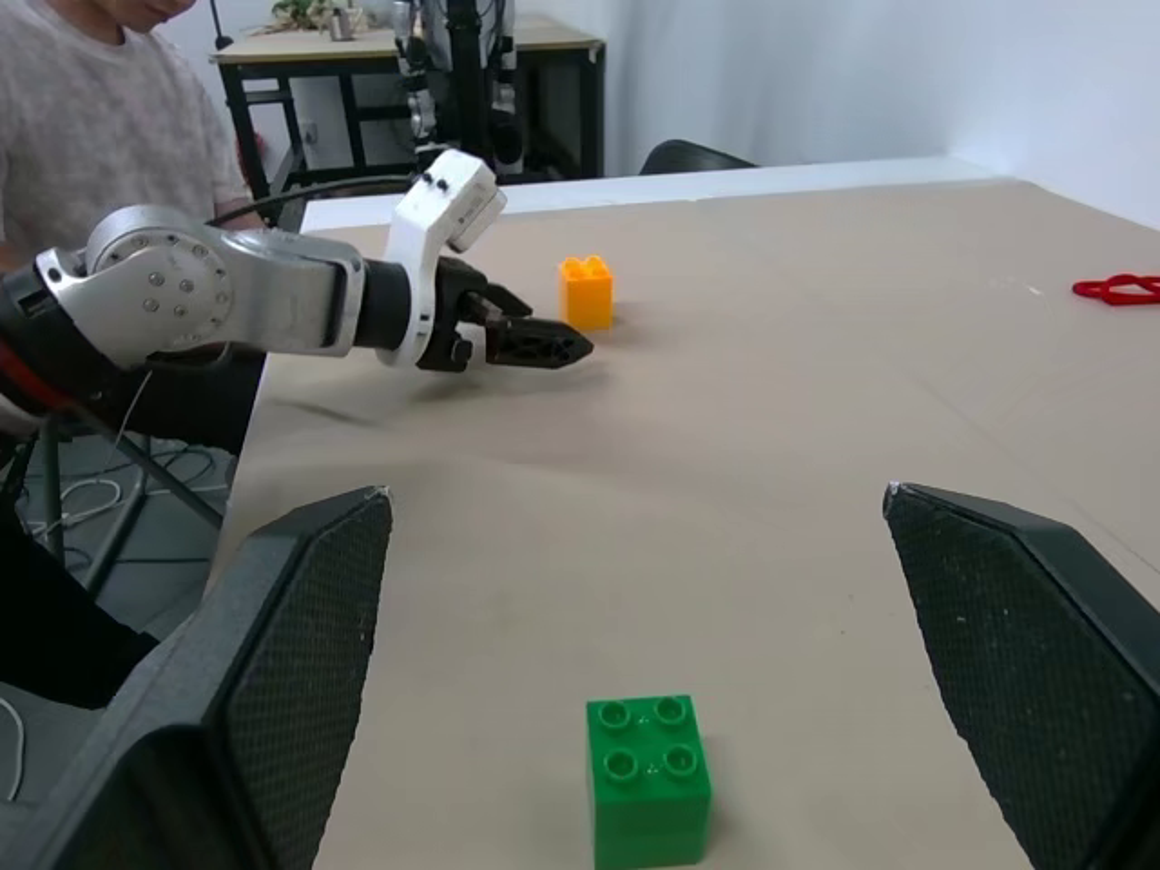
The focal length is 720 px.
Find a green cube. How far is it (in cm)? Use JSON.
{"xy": [647, 774], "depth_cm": 18.6}
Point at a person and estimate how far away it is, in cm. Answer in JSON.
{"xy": [109, 109], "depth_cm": 92.3}
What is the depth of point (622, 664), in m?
0.256
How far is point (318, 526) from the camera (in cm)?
7.7
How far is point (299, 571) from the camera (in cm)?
7.0
